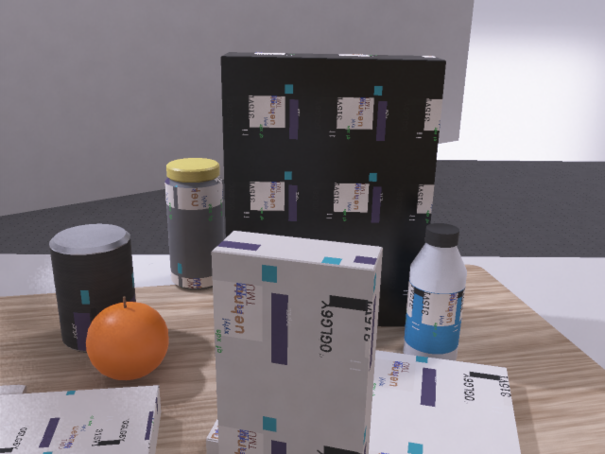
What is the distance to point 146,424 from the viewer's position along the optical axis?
0.44 m

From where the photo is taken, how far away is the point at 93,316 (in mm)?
558

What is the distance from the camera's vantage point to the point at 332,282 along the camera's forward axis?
0.32m

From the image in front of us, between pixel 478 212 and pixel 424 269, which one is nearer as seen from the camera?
pixel 424 269

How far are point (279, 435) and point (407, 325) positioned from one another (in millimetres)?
239

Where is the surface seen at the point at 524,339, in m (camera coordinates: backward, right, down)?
(-0.615, 0.231, 0.117)

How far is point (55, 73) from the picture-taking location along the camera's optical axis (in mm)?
3470

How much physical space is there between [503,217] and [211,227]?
10.728ft

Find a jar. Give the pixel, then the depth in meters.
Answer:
(194,219), 0.672 meters

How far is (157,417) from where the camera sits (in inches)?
18.32

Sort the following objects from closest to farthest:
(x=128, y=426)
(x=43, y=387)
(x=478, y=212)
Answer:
1. (x=128, y=426)
2. (x=43, y=387)
3. (x=478, y=212)

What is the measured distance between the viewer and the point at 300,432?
357 mm

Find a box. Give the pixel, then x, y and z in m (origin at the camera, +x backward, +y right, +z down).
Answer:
(335,153), at (-0.570, 0.031, -0.071)

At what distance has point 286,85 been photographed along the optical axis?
21.59 inches

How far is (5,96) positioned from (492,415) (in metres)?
3.52

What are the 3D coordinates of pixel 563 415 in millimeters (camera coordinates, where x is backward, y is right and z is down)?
(-498, 220, 159)

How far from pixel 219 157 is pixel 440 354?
3859 mm

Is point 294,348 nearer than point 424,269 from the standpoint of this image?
Yes

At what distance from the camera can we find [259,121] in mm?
560
